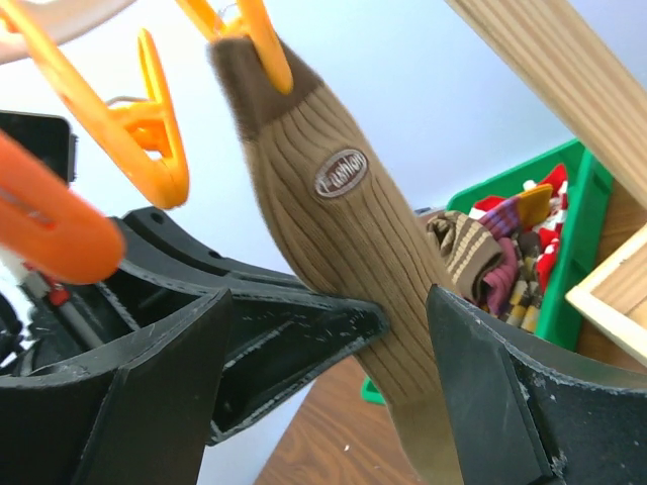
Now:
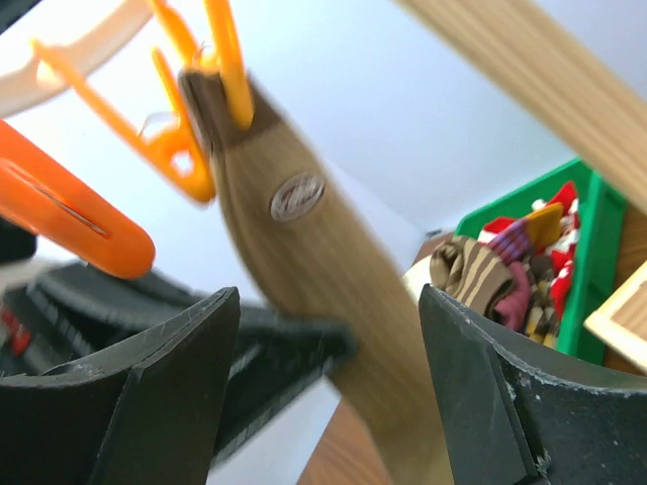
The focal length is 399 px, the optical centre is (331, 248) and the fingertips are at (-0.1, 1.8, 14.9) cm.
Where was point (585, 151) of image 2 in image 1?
[582, 131]
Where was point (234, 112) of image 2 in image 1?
[273, 81]
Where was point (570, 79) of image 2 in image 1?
[575, 59]
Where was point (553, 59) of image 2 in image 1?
[560, 37]
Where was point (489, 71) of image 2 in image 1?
[499, 46]
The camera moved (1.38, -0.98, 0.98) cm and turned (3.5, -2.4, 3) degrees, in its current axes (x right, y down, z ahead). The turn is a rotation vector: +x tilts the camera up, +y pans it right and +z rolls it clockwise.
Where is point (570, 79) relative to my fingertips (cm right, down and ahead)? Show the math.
Match in image 1: (575, 59)
Lens distortion: small
Without the rotation = (575, 59) rotated by (-3.5, 2.4, -3) degrees = (582, 71)
Shift in x = 582 - 570 = 12 px
Pixels from centre = 582 - 331 = 251 px
Depth = (focal length × move right - pixels from centre × move ahead) / shift = (399 × 1.38 - 251 × 0.98) / 12 = (550.62 - 245.98) / 12 = 304.64 / 12 = 25.4 cm
Right of the camera ≈ 15.5 cm
Down from the camera ≈ -11.0 cm
From the fingertips = (right, down, depth) - fingertips = (15.5, -11.0, 25.4) - (-0.1, 1.8, 14.9) = (15.6, -12.8, 10.5) cm
If I closed now, would that point be between the fingertips? no
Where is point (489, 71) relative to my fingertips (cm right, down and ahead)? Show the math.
Match in image 1: (499, 46)
Lens distortion: small
Without the rotation = (499, 46) rotated by (-3.5, 2.4, -3) degrees = (504, 64)
Shift in x = 504 - 489 = 15 px
Pixels from centre = 504 - 331 = 173 px
Depth = (focal length × move right - pixels from centre × move ahead) / shift = (399 × 1.38 - 173 × 0.98) / 15 = (550.62 - 169.54) / 15 = 381.08 / 15 = 25.4 cm
Right of the camera ≈ 10.2 cm
Down from the camera ≈ -11.4 cm
From the fingertips = (right, down, depth) - fingertips = (10.2, -11.4, 25.4) - (-0.1, 1.8, 14.9) = (10.3, -13.2, 10.5) cm
If I closed now, would that point be between the fingertips? no
